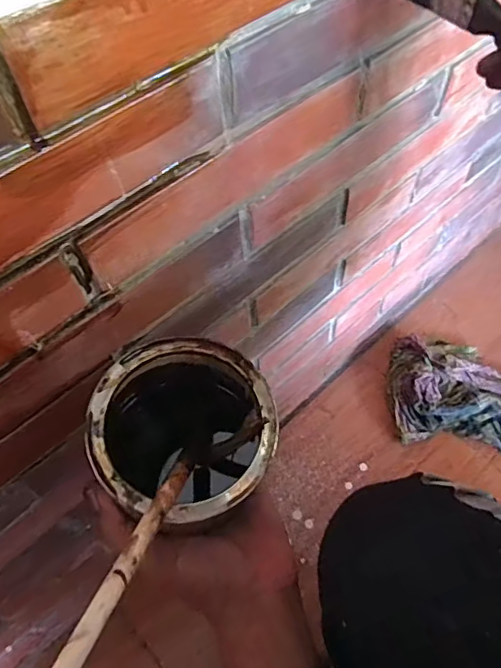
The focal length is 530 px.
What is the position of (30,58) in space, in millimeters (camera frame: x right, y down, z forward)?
(-90, -114, 220)

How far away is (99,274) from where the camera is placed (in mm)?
329

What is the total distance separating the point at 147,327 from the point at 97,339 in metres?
0.05

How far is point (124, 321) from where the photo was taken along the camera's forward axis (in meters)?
0.38

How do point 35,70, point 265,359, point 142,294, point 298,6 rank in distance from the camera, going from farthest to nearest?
point 265,359 → point 142,294 → point 298,6 → point 35,70

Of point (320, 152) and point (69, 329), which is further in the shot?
point (320, 152)

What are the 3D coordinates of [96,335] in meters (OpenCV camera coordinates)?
(-0.104, 0.001, 0.366)

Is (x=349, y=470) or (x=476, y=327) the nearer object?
(x=349, y=470)

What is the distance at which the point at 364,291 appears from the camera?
0.69 meters

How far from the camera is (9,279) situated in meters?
0.29

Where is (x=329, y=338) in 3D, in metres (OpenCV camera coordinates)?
(0.108, 0.005, 0.715)

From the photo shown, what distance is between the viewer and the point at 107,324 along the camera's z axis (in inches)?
14.46

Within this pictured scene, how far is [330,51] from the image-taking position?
1.124ft

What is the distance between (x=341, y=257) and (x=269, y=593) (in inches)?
13.97

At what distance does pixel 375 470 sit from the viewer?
2.491ft

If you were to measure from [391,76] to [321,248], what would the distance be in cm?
17.3

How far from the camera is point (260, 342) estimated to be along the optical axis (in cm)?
57.1

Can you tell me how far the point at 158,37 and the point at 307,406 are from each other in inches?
25.49

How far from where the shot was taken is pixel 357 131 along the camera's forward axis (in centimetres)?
42.3

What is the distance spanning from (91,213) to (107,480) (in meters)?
0.14

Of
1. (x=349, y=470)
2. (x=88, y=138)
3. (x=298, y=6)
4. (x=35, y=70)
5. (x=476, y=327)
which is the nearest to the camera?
(x=35, y=70)

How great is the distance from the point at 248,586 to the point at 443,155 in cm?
48.5

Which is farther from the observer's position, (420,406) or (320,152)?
(420,406)
